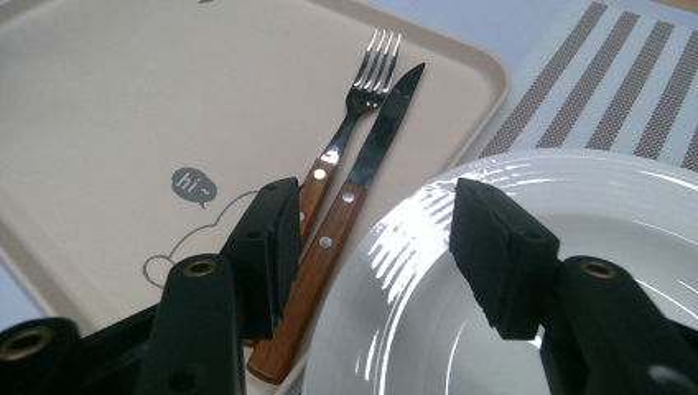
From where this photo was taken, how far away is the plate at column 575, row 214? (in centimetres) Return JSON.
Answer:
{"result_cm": 14.9}
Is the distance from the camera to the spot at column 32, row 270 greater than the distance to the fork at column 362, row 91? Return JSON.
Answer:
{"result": false}
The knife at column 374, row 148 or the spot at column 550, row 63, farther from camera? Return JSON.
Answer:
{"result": "spot at column 550, row 63"}
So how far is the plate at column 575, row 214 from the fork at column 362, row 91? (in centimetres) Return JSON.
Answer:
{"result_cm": 13.8}
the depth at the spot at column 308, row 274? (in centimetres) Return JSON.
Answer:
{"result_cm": 15.9}
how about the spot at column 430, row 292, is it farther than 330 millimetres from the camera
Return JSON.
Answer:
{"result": false}
